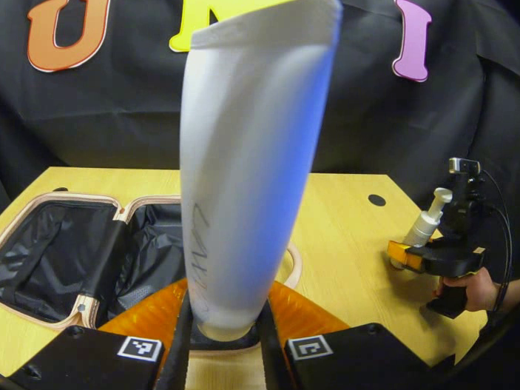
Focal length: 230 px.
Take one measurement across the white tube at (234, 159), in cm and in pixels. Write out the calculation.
True size ≈ 3.7 cm
Opposite edges: (179, 148), (309, 174)
Size in the image = √((309 − 179)² + (174 − 148)²) = 133 px
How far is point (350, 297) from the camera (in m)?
0.297
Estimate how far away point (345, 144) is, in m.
0.566
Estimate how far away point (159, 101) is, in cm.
48.2
